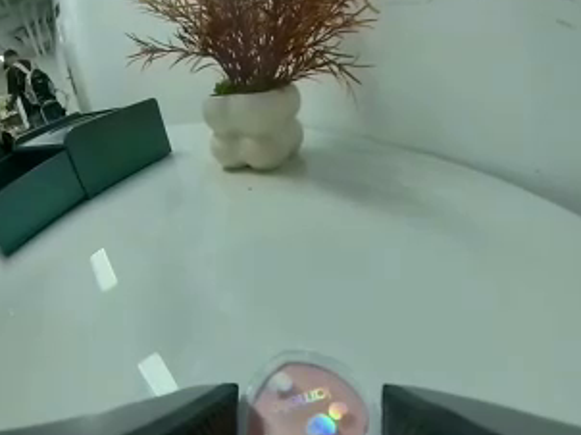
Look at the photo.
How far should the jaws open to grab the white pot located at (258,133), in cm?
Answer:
I'd say 9.1 centimeters.
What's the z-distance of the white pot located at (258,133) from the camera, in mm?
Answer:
The white pot located at (258,133) sits about 272 millimeters away.
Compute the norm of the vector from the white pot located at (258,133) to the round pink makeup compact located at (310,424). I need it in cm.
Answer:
approx 25.2 centimeters
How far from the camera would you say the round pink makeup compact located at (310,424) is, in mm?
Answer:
96 millimeters from the camera.
